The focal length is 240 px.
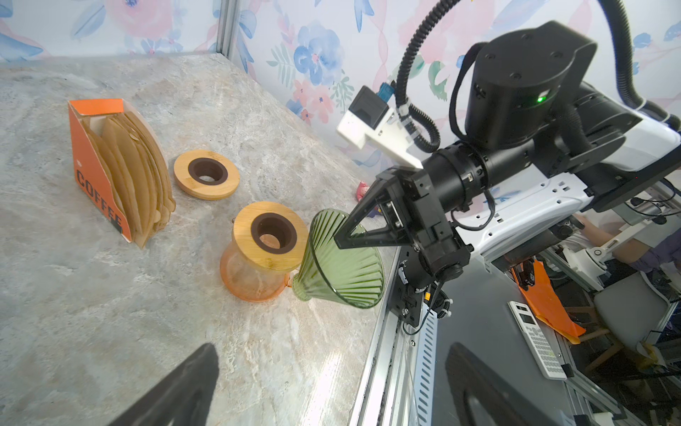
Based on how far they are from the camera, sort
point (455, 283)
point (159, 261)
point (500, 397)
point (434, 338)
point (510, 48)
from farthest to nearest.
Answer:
point (455, 283)
point (434, 338)
point (159, 261)
point (510, 48)
point (500, 397)

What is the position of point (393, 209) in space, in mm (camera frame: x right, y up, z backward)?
(60, 8, -242)

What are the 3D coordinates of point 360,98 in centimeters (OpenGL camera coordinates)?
(2.4, 10.4, -22.3)

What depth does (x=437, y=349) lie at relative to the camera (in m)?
0.461

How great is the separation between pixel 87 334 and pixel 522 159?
47.2cm

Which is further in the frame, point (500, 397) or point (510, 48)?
point (510, 48)

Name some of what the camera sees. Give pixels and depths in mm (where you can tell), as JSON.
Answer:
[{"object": "wooden lid", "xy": [270, 234], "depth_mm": 329}, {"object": "coffee filters", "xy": [136, 173], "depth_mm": 295}, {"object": "orange carafe", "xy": [250, 276]}, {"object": "green dripper", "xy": [342, 272]}]

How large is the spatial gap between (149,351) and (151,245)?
130mm

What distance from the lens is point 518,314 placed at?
641mm

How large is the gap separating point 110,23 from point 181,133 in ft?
0.901

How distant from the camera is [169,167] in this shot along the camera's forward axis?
412 millimetres

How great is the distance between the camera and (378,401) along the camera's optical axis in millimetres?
354

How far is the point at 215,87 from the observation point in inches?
23.65

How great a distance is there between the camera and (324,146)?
27.12 inches

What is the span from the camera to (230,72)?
67.4 cm

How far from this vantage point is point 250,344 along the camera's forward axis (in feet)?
1.041

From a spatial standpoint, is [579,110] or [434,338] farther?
[434,338]

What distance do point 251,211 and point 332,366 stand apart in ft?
0.789
